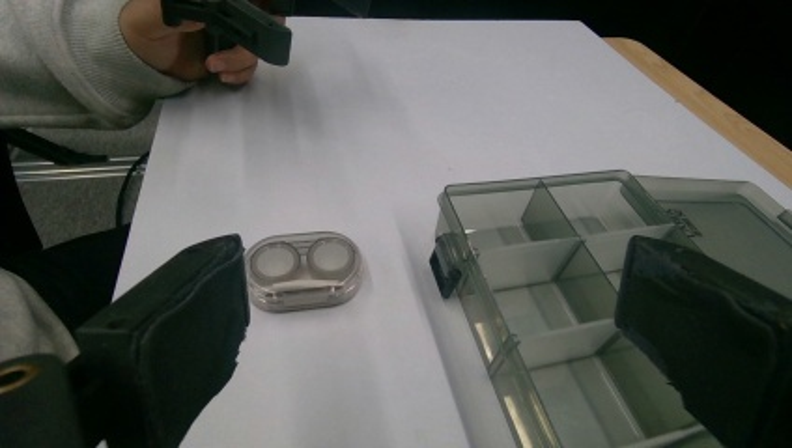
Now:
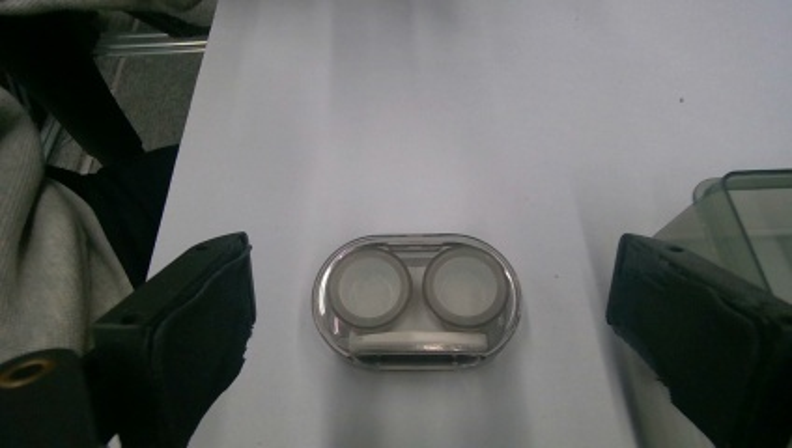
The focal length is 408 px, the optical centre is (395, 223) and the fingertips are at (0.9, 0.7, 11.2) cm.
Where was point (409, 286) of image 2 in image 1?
[298, 259]
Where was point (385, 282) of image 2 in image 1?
[284, 258]
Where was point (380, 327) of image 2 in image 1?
[282, 280]
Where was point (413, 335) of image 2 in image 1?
[303, 281]
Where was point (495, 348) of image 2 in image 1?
[350, 284]
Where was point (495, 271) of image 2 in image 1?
[347, 249]
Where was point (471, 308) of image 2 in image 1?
[335, 266]
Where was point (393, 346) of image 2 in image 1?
[291, 287]
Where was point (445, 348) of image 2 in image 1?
[321, 287]
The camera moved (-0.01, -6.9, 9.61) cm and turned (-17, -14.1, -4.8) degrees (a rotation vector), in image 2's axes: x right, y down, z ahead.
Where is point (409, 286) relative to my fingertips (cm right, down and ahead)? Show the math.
Same point in image 1: (298, 259)
Lens distortion: small
With the camera's turn undone = (298, 259) rotated by (17, 14.1, 4.8) degrees = (402, 133)
Parallax in y = 133 - 286 = -153 px
Pixels from centre = 133 - 223 = -90 px
Depth = (focal length * move down - pixels from centre * move ahead) / parallax = (408 * (-6.9) - (-90) * 9.61) / (-153) = (-2815.2 - (-864.9)) / (-153) = -1950.3 / (-153) = 12.7 cm
Right of the camera = (x - centre x) * depth / focal length = (409 - 395) * 12.7 / 408 = 0.4 cm
Down from the camera = (y - centre y) * depth / focal length = (286 - 223) * 12.7 / 408 = 2.0 cm
Offset = (right, down, depth) - fingertips = (0.4, 2.0, 12.7) - (0.9, 0.7, 11.2) = (-0.5, 1.3, 1.5) cm
If I closed now, would that point be between the fingertips? maybe
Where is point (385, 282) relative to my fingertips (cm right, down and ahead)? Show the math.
Same point in image 1: (284, 258)
Lens distortion: small
With the camera's turn undone = (284, 258) rotated by (17, 14.1, 4.8) degrees = (389, 131)
Parallax in y = 131 - 282 = -151 px
Pixels from centre = 131 - 223 = -92 px
Depth = (focal length * move down - pixels from centre * move ahead) / parallax = (408 * (-6.9) - (-92) * 9.61) / (-151) = (-2815.2 - (-884.12)) / (-151) = -1931.08 / (-151) = 12.8 cm
Right of the camera = (x - centre x) * depth / focal length = (385 - 395) * 12.8 / 408 = -0.3 cm
Down from the camera = (y - centre y) * depth / focal length = (282 - 223) * 12.8 / 408 = 1.9 cm
Offset = (right, down, depth) - fingertips = (-0.3, 1.9, 12.8) - (0.9, 0.7, 11.2) = (-1.2, 1.2, 1.6) cm
If I closed now, would that point be between the fingertips? maybe
